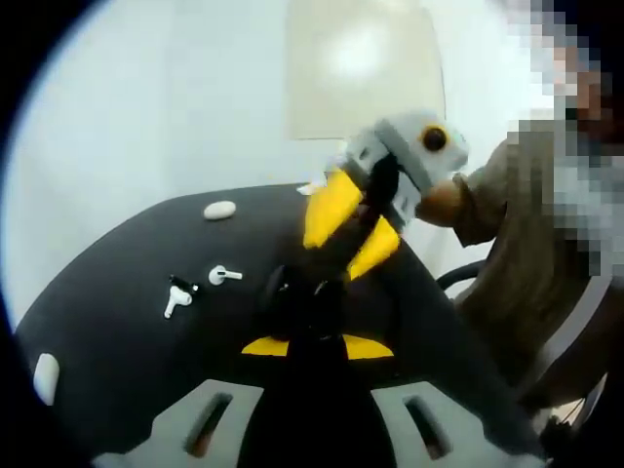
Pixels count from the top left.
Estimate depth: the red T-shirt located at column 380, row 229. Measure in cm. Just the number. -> no red T-shirt in view
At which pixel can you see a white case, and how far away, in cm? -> column 219, row 209, 35.0 centimetres
